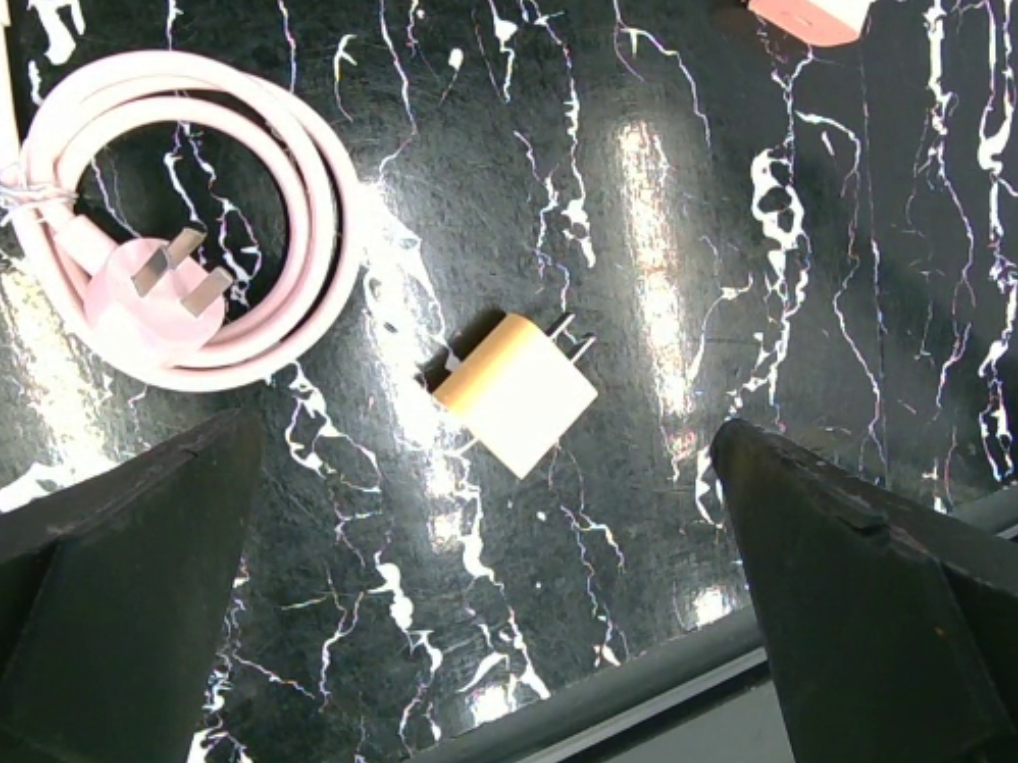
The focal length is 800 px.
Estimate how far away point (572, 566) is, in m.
0.327
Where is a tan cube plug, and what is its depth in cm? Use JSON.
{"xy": [515, 390], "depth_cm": 27.5}
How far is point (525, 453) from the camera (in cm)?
28.0
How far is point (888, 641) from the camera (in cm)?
8.8
